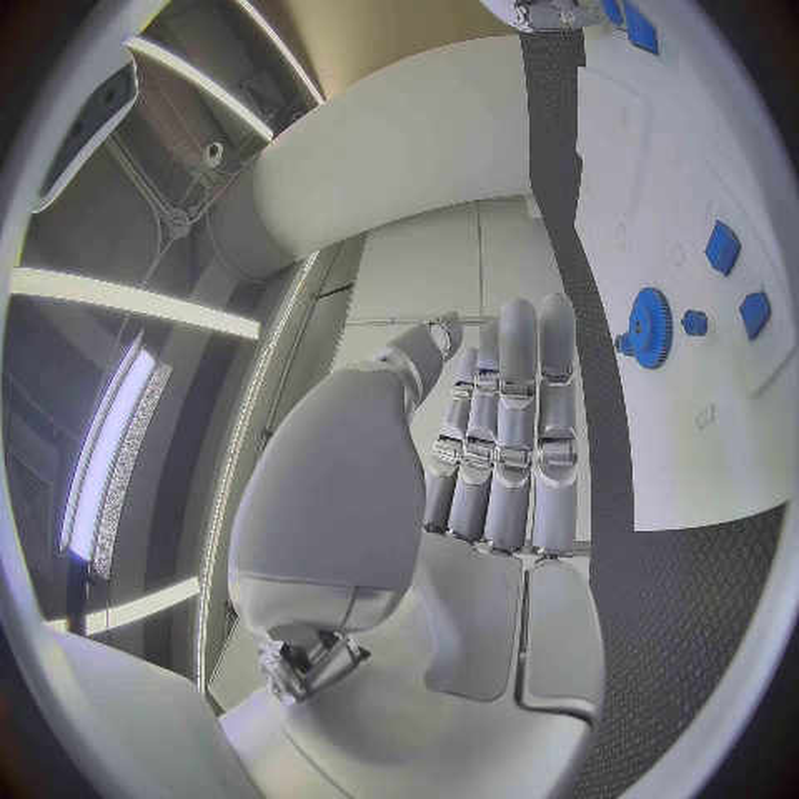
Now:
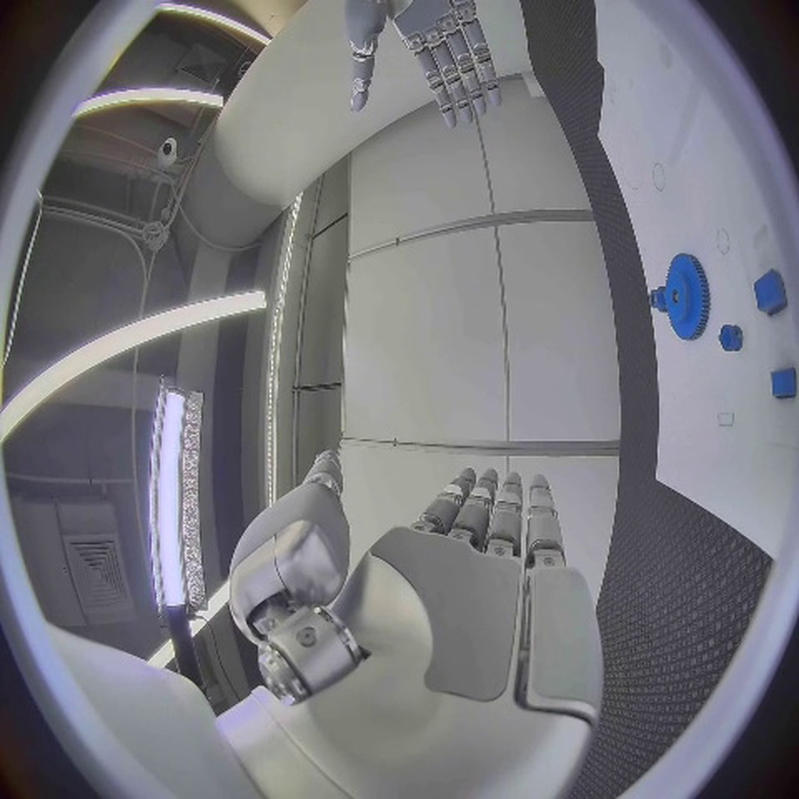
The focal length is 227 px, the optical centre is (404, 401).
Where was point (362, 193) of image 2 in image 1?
[368, 270]
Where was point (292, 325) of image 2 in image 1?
[277, 370]
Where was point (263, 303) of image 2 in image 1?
[256, 336]
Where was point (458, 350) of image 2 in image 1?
[431, 433]
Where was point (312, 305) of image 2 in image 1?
[300, 359]
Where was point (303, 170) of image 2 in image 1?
[323, 231]
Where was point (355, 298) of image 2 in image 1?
[342, 361]
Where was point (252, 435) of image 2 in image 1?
[211, 458]
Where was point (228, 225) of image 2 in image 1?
[245, 251]
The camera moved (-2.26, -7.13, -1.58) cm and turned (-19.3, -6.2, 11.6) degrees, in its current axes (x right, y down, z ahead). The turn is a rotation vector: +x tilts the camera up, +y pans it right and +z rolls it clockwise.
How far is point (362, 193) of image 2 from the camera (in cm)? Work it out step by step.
Match in image 1: (368, 270)
Lens distortion: too large to triangulate
Depth by eye ~ 119.3 cm
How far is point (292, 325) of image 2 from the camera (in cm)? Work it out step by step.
Match in image 1: (277, 370)
Lens distortion: too large to triangulate
Depth by eye ~ 160.9 cm
